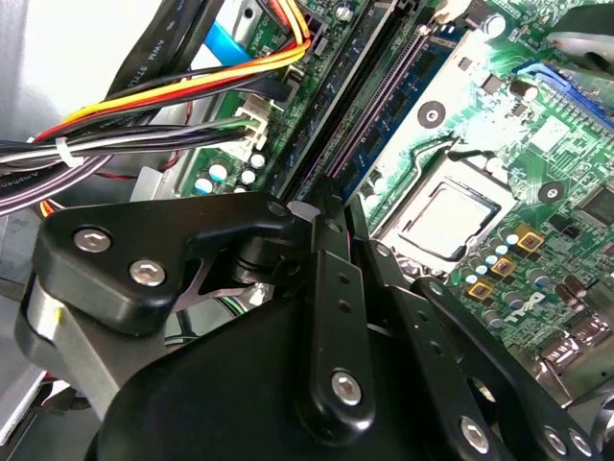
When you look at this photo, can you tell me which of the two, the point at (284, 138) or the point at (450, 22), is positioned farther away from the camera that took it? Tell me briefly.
The point at (284, 138) is further away.
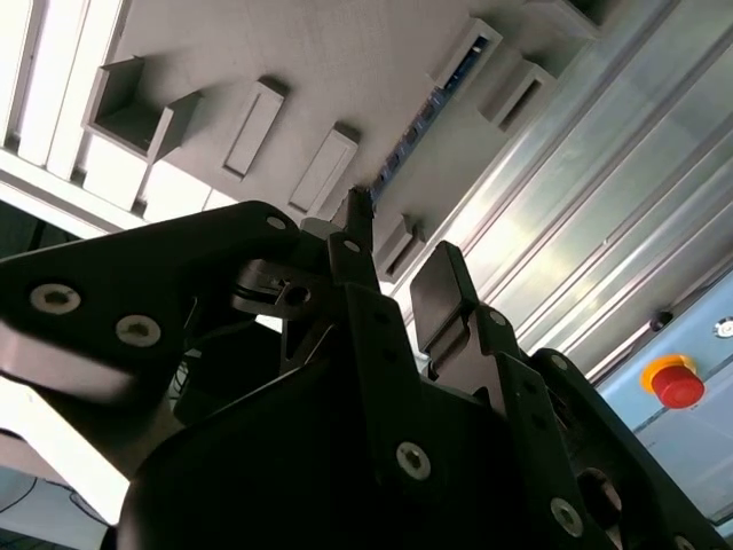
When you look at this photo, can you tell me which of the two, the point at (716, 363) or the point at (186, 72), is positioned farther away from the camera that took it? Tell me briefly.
The point at (716, 363) is further away.
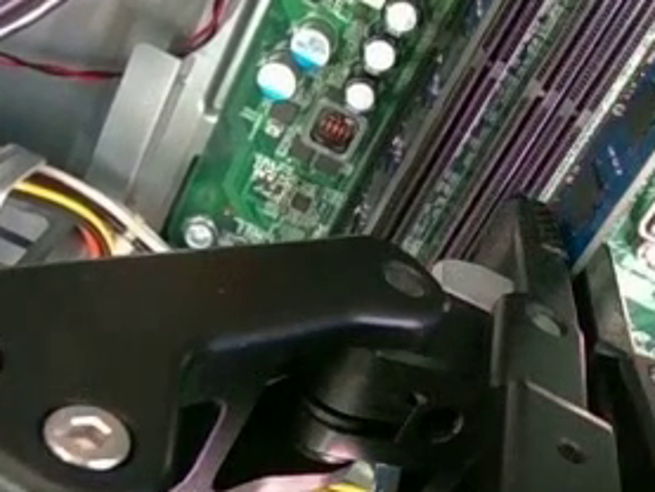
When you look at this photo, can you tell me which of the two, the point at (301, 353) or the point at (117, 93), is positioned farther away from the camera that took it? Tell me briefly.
The point at (117, 93) is further away.
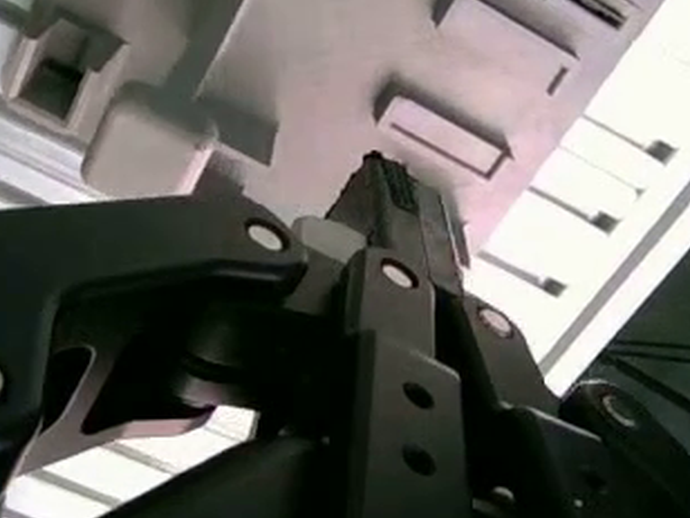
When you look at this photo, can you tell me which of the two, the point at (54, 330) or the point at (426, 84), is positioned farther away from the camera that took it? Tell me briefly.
The point at (426, 84) is further away.
